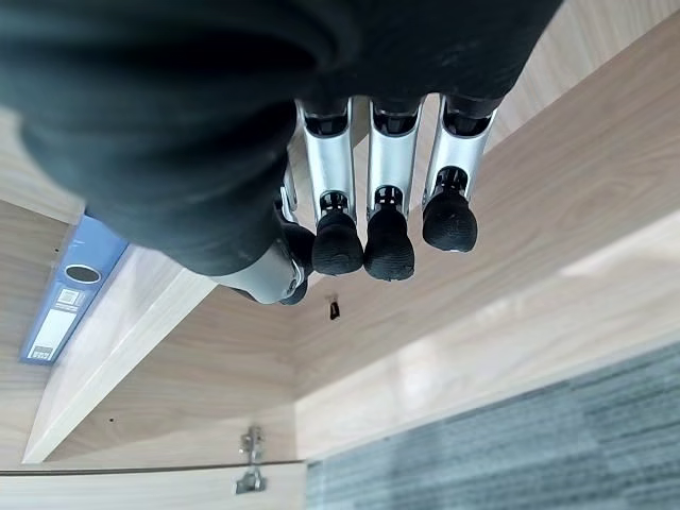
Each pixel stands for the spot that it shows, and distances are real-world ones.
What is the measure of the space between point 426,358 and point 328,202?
0.43m

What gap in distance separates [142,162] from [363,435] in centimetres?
56.3

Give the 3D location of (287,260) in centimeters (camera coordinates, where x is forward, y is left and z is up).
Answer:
(10.4, 1.1, 0.3)

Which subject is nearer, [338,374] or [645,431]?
[645,431]

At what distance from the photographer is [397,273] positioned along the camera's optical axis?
115 mm

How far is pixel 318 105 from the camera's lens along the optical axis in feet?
0.26

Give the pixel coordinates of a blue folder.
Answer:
(67, 293)

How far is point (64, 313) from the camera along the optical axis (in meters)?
0.35

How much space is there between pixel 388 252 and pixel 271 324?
61.4 cm

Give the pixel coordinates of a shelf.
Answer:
(138,330)

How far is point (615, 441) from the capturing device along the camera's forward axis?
0.38 meters

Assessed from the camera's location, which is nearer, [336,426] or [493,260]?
[493,260]

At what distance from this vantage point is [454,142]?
4.53 inches

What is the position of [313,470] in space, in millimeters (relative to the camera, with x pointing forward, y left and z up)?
(641, 15, -379)

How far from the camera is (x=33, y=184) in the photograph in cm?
47.6

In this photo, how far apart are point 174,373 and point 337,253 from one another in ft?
1.67

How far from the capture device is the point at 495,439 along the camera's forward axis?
460mm

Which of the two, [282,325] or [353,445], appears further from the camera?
[282,325]

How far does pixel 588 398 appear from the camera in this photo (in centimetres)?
40.8
